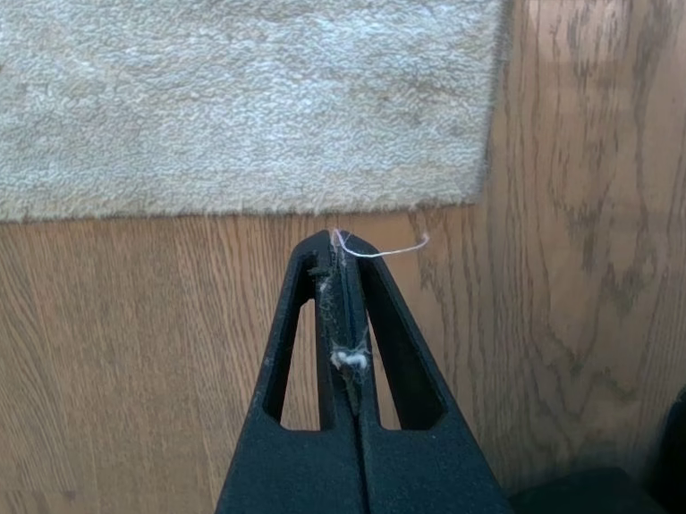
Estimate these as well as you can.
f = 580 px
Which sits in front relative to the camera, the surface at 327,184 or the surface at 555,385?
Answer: The surface at 327,184
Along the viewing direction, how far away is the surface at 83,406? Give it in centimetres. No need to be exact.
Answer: ~51 cm
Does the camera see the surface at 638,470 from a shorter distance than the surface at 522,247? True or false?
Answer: False
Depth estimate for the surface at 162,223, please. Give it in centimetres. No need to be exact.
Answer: ~44 cm
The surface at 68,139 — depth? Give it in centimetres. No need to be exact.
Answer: ~41 cm
